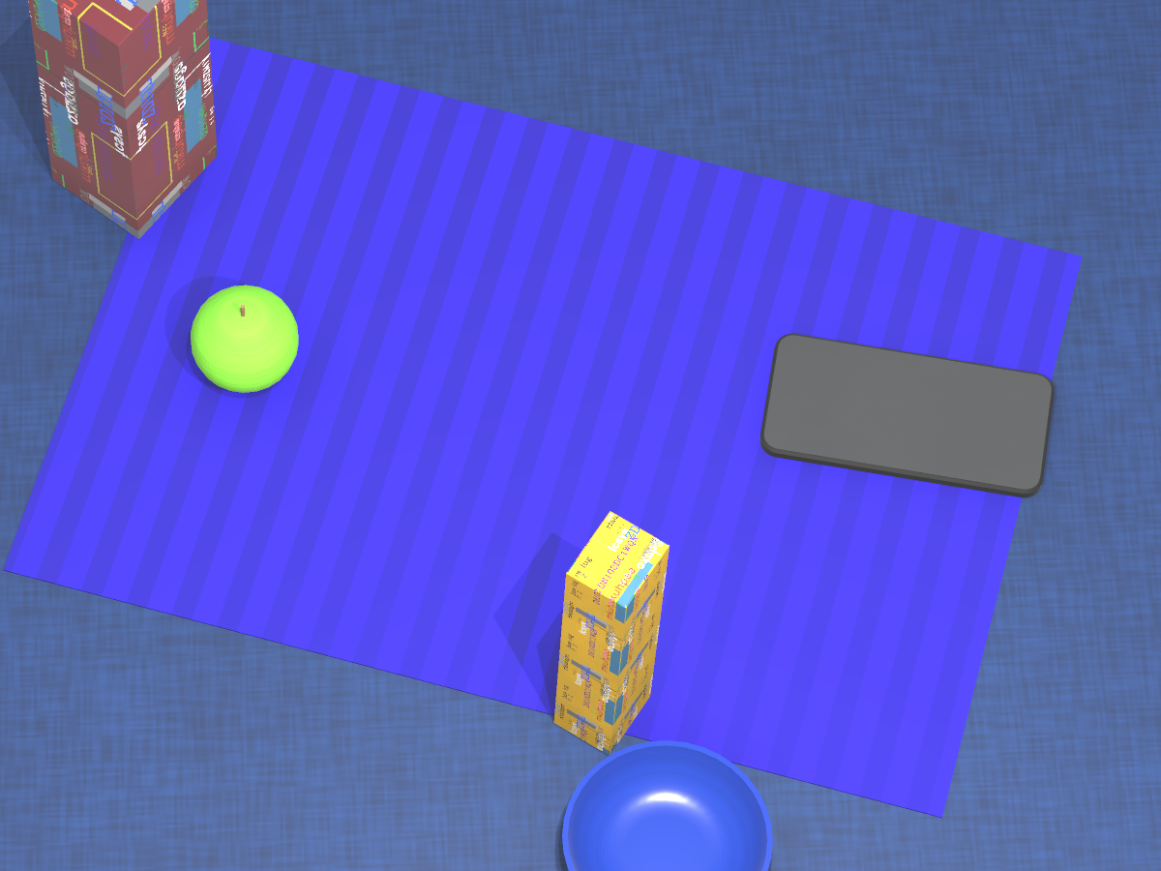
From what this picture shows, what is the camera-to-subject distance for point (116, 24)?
232.2cm

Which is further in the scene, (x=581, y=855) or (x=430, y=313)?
(x=430, y=313)

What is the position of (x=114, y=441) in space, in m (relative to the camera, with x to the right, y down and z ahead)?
(-0.261, 0.004, 2.441)

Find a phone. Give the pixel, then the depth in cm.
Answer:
(907, 415), 245.9 cm

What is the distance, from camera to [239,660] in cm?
238.5

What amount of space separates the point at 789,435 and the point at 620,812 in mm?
247

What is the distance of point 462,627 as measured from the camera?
239.7 centimetres

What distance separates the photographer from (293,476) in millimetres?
2436

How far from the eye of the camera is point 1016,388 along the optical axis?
8.101 ft

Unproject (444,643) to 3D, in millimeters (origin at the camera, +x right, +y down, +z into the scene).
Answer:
(-75, 114, 2393)

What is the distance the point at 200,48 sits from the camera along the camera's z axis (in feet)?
7.919

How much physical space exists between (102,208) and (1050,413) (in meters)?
0.555

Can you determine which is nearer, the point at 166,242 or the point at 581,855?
the point at 581,855

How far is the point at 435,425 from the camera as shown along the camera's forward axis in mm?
2454

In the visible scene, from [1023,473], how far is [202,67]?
1.682ft

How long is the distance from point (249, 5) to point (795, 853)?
24.31 inches

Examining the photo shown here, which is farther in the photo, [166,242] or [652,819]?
[166,242]

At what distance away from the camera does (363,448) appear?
8.023ft
